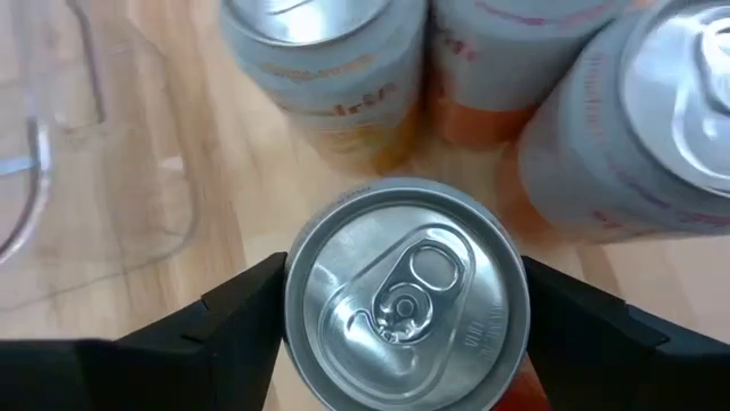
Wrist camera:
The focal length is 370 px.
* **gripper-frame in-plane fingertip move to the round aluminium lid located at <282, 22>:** left by 0.03 metres / up by 0.07 metres
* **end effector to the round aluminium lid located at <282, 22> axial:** 0.02 metres
